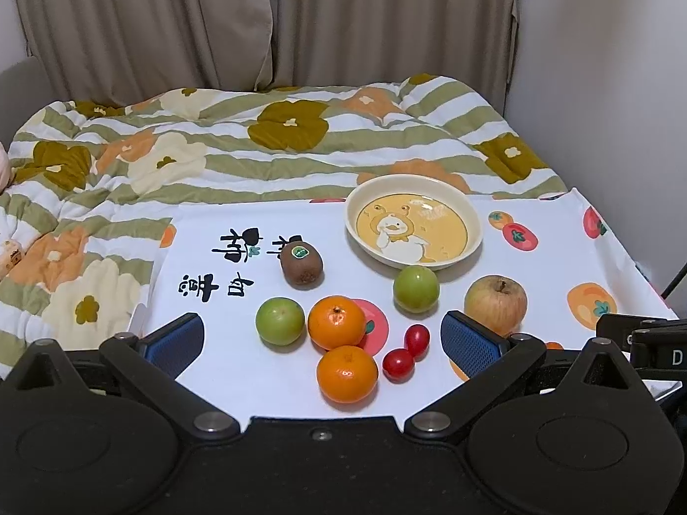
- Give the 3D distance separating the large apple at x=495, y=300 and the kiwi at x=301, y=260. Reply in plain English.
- 23.0 centimetres or so.
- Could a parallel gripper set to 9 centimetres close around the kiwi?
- yes
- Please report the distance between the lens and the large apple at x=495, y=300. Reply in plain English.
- Approximately 35.6 centimetres.
